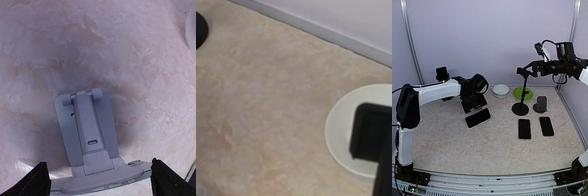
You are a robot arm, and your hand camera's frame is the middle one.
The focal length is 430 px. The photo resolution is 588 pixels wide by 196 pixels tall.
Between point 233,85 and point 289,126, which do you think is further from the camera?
point 233,85

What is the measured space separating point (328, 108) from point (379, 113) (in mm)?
381

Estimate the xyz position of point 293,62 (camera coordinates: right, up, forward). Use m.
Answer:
(-0.001, 0.051, 0.618)

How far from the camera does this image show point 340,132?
476 mm

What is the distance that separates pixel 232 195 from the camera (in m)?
0.50

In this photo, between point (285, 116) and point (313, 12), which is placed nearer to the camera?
point (285, 116)

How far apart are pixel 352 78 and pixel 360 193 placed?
0.565 feet

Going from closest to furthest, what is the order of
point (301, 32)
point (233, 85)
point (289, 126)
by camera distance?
point (289, 126) → point (233, 85) → point (301, 32)

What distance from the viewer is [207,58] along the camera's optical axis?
65.7 centimetres

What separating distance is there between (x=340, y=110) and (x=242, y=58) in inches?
8.81

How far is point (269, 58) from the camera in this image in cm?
63.1

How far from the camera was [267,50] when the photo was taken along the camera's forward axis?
0.64 m

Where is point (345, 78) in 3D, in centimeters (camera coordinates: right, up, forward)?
(7.1, 2.6, 58.3)

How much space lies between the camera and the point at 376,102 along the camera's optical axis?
0.49 meters

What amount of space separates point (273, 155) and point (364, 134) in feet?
1.15

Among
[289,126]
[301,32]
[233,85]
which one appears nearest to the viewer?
[289,126]

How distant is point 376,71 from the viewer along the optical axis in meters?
0.58

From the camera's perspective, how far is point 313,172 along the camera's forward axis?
503mm

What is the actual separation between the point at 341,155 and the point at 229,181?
0.15 meters

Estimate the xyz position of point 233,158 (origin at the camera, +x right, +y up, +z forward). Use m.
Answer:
(-0.076, -0.076, 0.534)

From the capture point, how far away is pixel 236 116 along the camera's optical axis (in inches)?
22.67

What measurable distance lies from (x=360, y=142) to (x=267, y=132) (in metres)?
0.37
